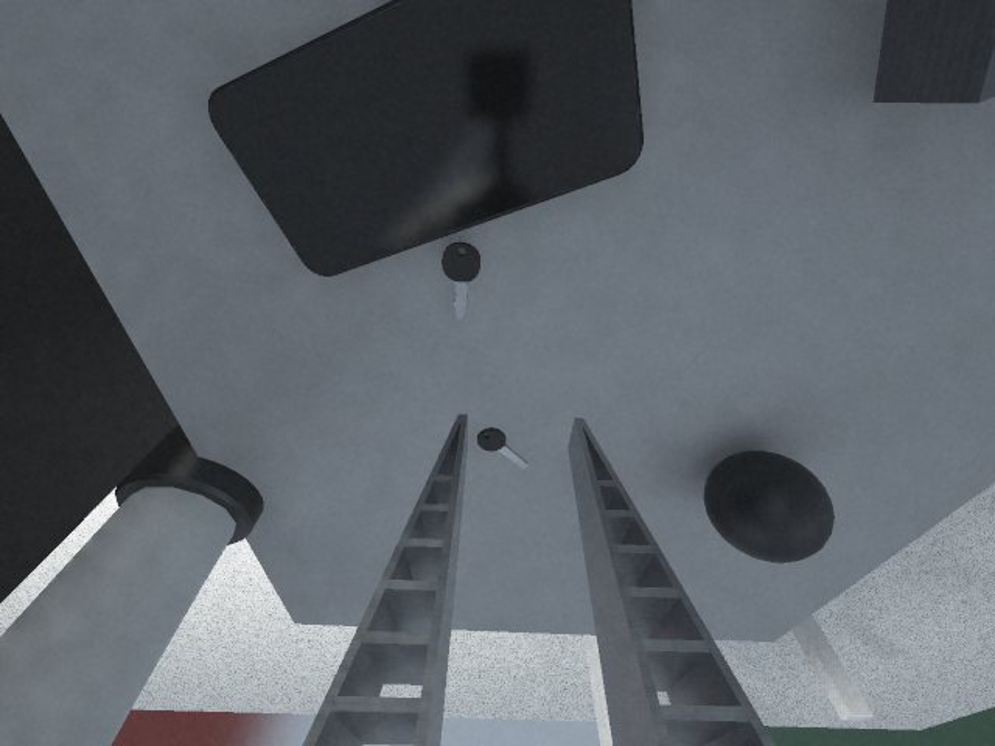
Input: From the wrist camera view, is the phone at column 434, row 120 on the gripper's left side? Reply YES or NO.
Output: YES
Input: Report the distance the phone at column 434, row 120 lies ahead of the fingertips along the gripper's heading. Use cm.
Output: ~7 centimeters
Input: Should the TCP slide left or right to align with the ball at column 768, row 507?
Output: Right
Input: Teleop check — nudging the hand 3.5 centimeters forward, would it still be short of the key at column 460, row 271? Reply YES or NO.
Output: YES
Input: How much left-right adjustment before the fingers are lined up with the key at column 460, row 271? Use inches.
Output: Left by 1 inch
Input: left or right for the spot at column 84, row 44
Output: Left
